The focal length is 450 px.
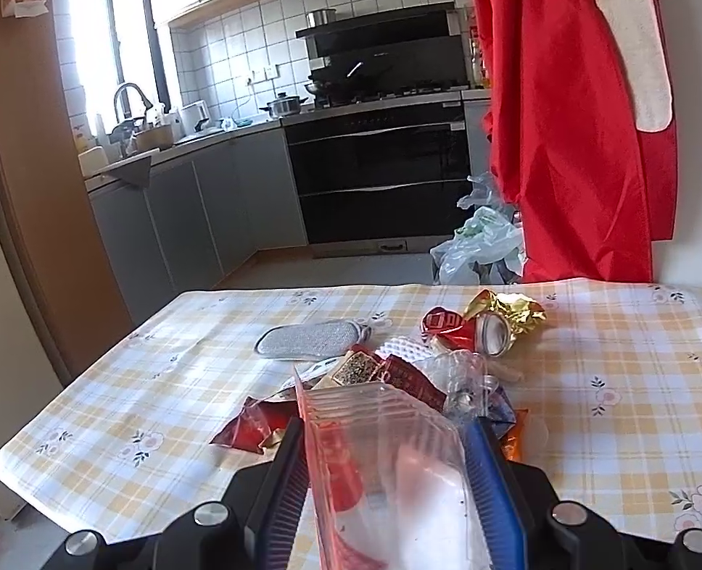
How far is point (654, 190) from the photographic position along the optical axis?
1.710 ft

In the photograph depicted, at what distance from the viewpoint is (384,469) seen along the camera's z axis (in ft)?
0.35

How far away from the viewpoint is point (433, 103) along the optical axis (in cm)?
189.6

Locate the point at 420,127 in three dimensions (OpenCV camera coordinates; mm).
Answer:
(309, -737, 1967)

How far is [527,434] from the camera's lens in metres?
0.41

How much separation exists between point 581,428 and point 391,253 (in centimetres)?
192.1

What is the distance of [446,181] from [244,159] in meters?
1.06

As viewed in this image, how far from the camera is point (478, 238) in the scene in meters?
1.33

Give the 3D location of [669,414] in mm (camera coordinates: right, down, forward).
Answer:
(337, 133, 372)

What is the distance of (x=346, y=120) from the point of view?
2054mm

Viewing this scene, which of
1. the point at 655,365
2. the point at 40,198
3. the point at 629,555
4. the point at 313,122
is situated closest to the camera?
the point at 629,555

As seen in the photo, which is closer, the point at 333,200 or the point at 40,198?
the point at 40,198

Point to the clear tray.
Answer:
[410, 552]

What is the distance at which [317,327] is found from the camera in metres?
0.66

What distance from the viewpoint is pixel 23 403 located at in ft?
3.56

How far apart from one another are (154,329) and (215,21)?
8.553 ft

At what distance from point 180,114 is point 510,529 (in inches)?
118.83

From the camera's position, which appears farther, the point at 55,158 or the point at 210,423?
the point at 55,158
